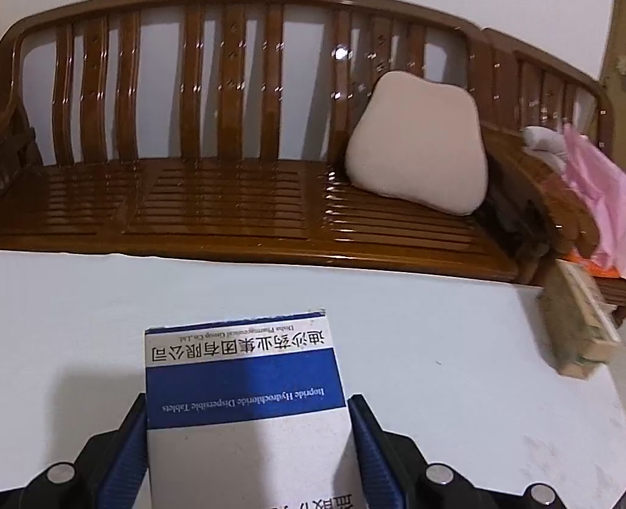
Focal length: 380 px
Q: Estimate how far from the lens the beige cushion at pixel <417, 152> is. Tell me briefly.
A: The beige cushion at pixel <417, 152> sits about 1014 mm away.
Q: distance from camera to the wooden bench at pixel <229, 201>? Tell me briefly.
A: Depth: 963 mm.
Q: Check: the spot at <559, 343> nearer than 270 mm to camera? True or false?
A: false
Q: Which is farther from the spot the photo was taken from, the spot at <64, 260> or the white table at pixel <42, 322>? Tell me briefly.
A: Looks like the spot at <64, 260>.
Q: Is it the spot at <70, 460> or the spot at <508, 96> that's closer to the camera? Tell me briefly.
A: The nearer one is the spot at <70, 460>.
